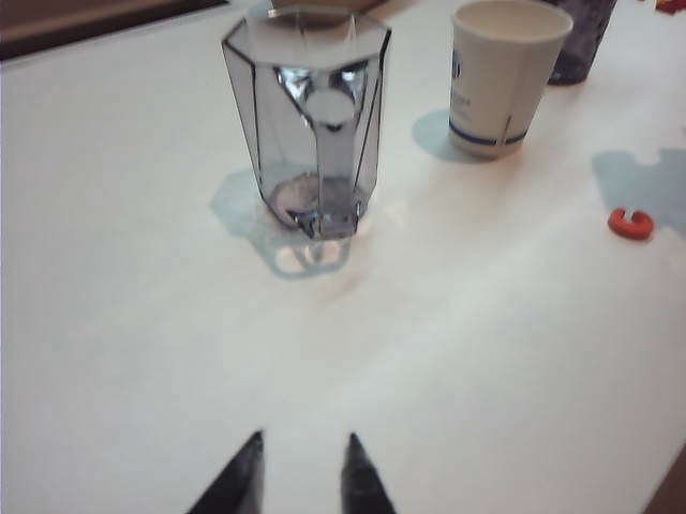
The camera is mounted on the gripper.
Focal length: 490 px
Euclidean distance, fingertips → the white paper cup in centimetres? Number only.
25.7
how far in front of the tool tip is the dark tumbler at pixel (584, 20), along the approach
Answer in centimetres. Number only.
35.9
lateral/vertical alignment correction for the dark tumbler at pixel (584, 20)
Answer in centimetres. Number only. Positive means right and down.
[+18.7, -5.7]
